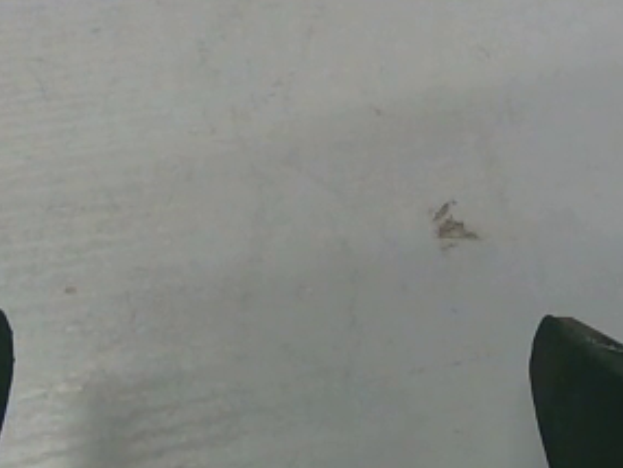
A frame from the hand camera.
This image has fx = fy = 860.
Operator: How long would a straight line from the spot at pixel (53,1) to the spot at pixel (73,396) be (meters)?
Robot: 0.103 meters
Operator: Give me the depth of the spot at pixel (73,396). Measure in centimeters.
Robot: 18.8 centimeters
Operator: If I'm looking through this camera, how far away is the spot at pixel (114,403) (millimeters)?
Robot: 188 millimeters
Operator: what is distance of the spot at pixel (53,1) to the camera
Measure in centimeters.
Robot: 22.2 centimeters
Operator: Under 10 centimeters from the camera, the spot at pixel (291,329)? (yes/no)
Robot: No
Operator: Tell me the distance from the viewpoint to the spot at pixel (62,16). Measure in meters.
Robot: 0.220 meters
